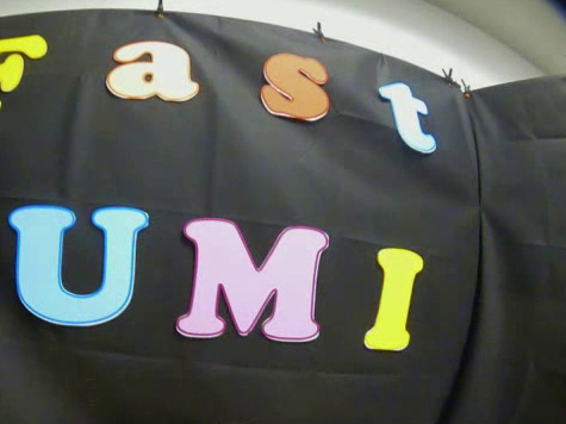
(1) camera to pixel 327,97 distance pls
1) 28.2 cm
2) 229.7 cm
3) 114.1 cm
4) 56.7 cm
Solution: 3
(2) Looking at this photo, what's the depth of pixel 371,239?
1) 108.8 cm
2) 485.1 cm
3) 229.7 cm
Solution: 1
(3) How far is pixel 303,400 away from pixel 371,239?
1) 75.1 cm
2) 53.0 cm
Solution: 2
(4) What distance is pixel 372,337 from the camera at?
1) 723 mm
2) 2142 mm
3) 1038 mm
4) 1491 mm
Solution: 3
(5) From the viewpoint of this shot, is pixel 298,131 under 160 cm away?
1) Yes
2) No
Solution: 1
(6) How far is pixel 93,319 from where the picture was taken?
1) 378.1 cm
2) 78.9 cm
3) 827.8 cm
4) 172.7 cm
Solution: 2
